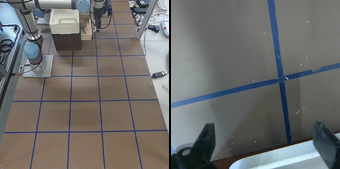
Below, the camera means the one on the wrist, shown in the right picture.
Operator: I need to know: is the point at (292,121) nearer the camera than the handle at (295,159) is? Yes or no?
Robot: no
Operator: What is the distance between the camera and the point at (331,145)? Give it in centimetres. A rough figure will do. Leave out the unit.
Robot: 11
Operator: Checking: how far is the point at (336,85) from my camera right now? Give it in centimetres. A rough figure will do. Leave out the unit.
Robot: 30
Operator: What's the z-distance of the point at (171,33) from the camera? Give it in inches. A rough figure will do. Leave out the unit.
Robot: 9
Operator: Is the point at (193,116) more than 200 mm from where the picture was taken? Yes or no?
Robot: yes
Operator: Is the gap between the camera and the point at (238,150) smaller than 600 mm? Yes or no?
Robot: yes
